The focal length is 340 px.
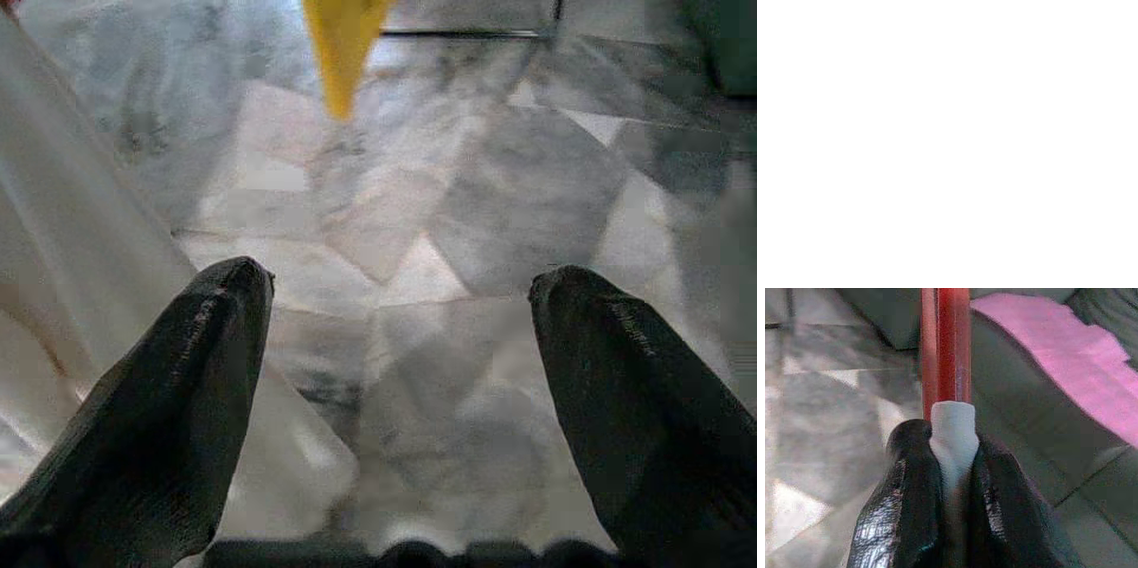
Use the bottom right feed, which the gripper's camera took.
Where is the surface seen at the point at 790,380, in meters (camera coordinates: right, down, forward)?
(-0.521, -0.154, 1.031)

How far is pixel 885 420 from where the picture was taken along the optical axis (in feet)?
3.520

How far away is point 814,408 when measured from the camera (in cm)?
99.1

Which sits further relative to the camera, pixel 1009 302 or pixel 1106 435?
pixel 1009 302

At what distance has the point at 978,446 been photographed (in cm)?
8.0

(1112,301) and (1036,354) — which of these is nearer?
(1036,354)

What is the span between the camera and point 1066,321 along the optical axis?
102.8 cm

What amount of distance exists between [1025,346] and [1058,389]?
0.129 m

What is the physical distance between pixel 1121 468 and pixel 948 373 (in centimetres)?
77.6

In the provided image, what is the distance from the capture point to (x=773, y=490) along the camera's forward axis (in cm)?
78.4

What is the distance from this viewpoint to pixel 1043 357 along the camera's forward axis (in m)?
0.794

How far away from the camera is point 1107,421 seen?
0.727m

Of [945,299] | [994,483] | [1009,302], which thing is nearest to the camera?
[994,483]

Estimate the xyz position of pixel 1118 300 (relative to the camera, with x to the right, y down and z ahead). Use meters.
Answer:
(0.547, -0.421, 1.123)

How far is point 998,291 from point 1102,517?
66.4cm

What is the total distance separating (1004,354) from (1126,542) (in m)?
0.540

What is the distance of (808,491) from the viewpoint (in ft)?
2.683

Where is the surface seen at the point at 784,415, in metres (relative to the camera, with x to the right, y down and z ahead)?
(-0.488, -0.038, 0.934)

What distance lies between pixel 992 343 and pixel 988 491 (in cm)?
85.9

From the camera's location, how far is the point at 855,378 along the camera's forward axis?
115.3 cm

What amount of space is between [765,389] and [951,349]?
1055 mm

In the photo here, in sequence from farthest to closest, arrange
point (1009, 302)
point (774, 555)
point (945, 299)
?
point (1009, 302) > point (774, 555) > point (945, 299)
